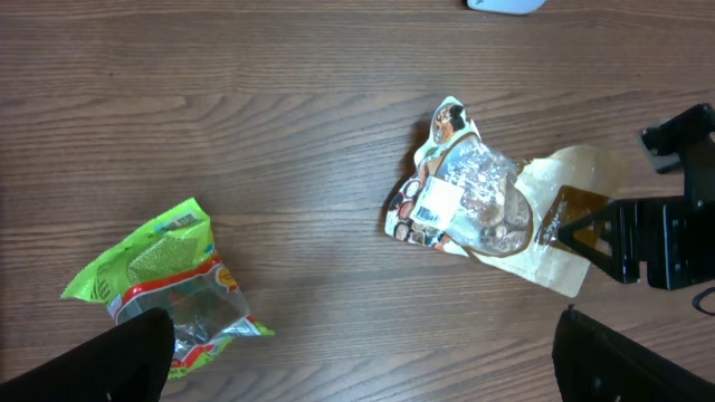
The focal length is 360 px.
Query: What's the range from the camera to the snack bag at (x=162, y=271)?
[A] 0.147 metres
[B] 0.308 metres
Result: B
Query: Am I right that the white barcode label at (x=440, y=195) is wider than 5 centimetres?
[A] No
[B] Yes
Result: A
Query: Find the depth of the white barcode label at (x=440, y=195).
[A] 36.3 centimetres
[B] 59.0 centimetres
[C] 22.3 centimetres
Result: A
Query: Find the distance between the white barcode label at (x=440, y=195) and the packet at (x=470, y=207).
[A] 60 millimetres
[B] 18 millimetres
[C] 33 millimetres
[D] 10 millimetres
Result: C
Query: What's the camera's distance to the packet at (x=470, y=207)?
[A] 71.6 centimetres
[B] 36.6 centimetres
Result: B
